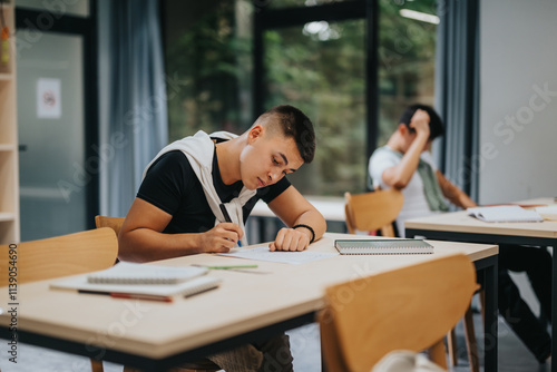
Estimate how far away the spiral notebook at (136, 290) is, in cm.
131.2
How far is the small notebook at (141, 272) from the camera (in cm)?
136.2
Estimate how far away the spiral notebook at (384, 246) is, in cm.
190.9
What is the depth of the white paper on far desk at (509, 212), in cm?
259.0
